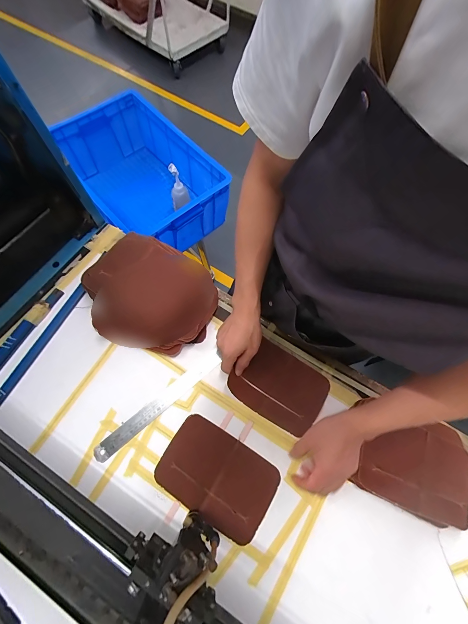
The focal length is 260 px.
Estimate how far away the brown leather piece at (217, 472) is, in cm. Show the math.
Edges: (168, 445), (266, 511)
Physical span ≈ 21.2 cm
Apparent span = sqrt((266 - 168)^2 + (511 - 445)^2) = 118 px
Depth = focal length * physical span / apparent span = 260 * 21.2 / 118 = 46.7 cm
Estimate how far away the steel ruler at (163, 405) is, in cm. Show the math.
Edges: (95, 459), (218, 353)
Physical span ≈ 31.2 cm
Apparent span = sqrt((218 - 95)^2 + (459 - 353)^2) = 162 px
Depth = focal length * physical span / apparent span = 260 * 31.2 / 162 = 50.1 cm
